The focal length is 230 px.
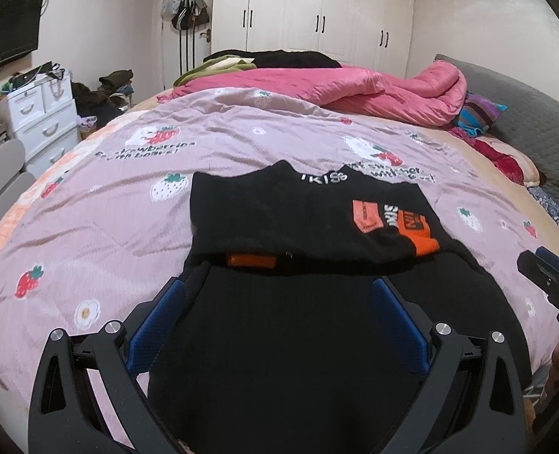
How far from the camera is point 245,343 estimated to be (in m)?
0.164

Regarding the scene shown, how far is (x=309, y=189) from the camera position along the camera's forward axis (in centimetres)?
35.2

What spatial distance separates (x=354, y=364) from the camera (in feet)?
0.520

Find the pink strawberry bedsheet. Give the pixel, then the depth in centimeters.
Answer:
(110, 211), 27.8 centimeters

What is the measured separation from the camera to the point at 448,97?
3.293 ft

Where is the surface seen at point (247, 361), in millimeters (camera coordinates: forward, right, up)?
(153, -24, -103)

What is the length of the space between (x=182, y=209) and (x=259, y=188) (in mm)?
118

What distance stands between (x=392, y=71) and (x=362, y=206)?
9.513 feet

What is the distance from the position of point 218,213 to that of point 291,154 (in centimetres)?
24.5

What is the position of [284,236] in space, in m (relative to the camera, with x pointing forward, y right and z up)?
(0.255, 0.006, -0.011)

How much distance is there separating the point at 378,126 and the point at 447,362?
2.665 ft

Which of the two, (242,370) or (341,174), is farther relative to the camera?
(341,174)

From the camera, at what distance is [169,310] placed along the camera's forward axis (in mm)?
92

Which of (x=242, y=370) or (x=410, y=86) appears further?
(x=410, y=86)

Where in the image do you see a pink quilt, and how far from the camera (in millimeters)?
[352,88], 809 millimeters

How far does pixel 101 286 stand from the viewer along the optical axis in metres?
0.188

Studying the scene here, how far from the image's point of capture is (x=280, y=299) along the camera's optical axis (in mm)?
209

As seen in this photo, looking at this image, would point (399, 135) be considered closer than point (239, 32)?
Yes

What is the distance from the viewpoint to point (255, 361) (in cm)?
15.4

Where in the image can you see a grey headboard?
[531,114]
